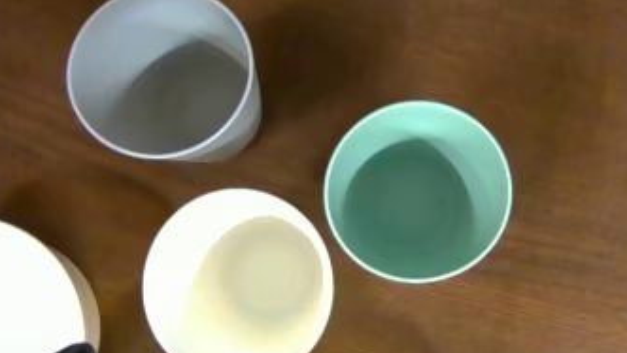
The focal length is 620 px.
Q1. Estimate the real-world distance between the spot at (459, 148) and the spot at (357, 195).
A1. approximately 6.8 cm

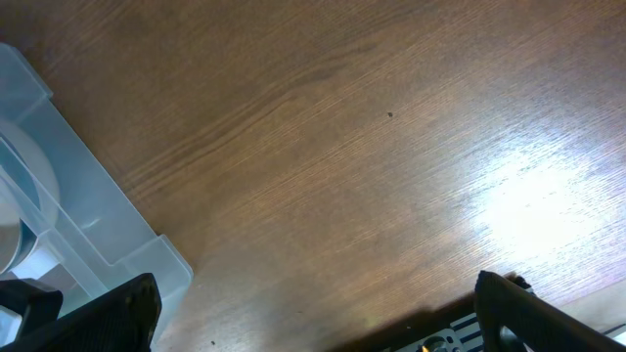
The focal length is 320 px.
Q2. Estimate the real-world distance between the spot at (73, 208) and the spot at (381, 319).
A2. approximately 41.4 cm

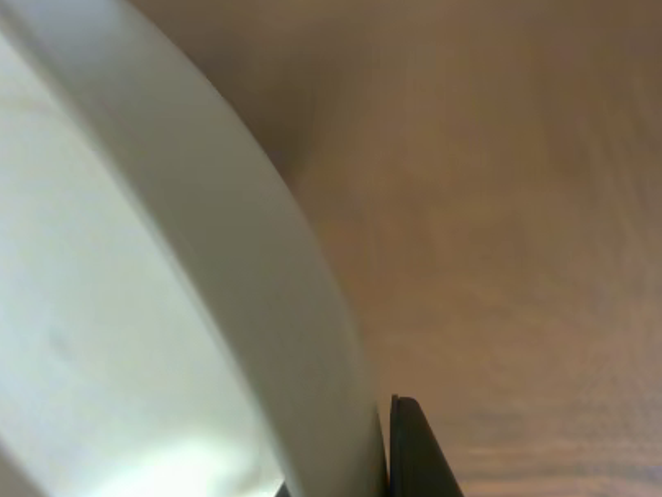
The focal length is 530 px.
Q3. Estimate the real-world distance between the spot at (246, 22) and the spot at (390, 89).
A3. approximately 11.0 cm

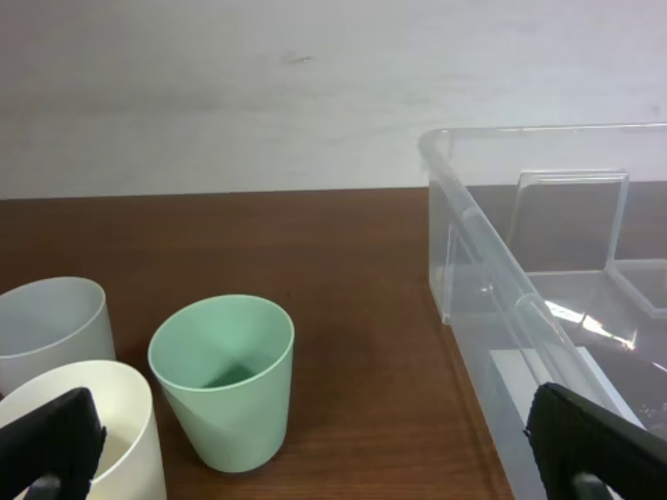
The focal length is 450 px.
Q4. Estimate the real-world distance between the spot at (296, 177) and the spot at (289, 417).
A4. approximately 38.3 cm

